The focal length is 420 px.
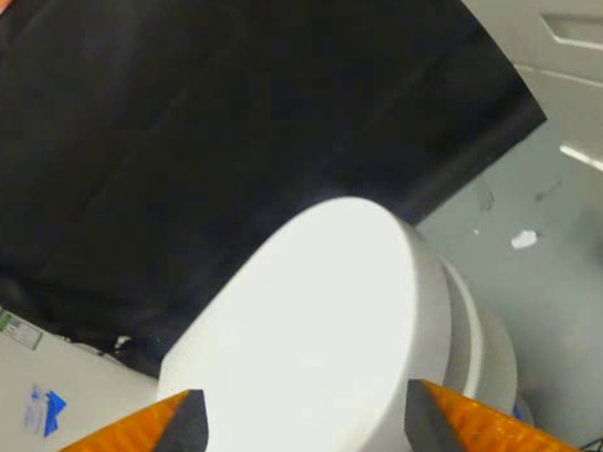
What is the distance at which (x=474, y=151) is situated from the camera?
49.51 inches

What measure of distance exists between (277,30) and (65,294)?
1.18 meters

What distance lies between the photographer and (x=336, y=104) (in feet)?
3.53

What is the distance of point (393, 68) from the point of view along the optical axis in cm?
103.9

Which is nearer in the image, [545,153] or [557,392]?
[557,392]

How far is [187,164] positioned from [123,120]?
0.23 m

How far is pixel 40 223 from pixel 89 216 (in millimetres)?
168

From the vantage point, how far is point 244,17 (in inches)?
34.24

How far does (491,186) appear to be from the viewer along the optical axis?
120.3 centimetres

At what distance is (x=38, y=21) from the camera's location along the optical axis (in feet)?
2.38

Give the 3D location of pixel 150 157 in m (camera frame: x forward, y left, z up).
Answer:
(1.041, 0.403, 0.207)

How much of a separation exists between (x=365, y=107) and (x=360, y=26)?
0.26 metres

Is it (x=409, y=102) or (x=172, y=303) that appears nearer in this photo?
(x=409, y=102)

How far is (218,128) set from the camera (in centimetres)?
104.0

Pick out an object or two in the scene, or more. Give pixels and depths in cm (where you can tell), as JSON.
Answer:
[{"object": "tank", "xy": [7, 394], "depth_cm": 42.5}, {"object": "bowl", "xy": [483, 356]}]

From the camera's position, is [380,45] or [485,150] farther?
[485,150]

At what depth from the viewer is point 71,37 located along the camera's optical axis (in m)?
0.78

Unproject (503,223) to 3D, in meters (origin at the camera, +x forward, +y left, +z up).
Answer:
(1.051, -0.556, 0.007)
